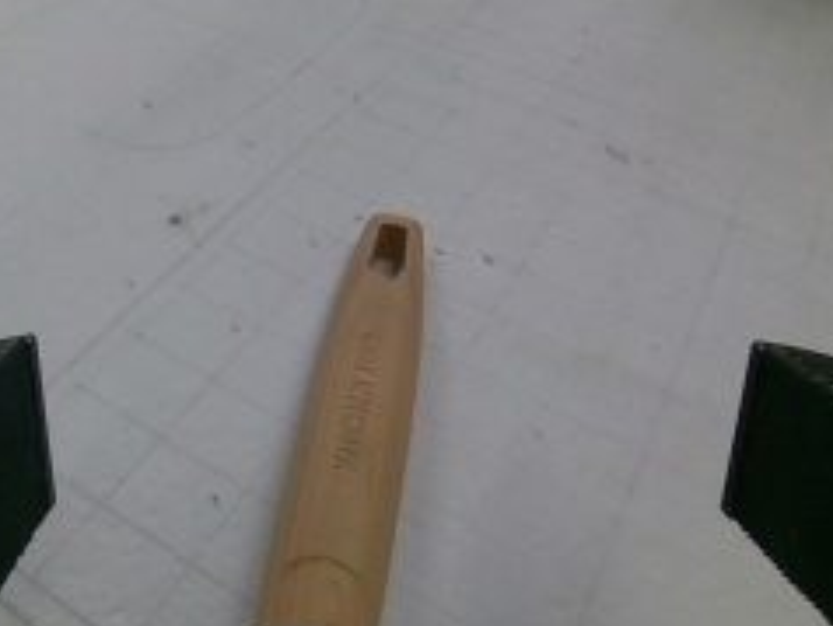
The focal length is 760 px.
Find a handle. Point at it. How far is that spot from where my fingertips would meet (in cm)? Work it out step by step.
Where the fingertips would meet: pixel (380, 375), depth ≈ 11.2 cm
Handle: pixel (344, 480), depth ≈ 14.1 cm
Forward = object depth − fingertip depth = 14.1 − 11.2 = 2.9 cm
Right of the fingertips ≈ -0.4 cm
Down from the fingertips ≈ 2.1 cm
Distance = √(forward² + right² + down²) = √(2.9² + (-0.4)² + 2.1²) = 3.6 cm
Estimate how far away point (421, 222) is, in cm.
22.2
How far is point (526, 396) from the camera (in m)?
0.181
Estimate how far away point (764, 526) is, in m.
0.089
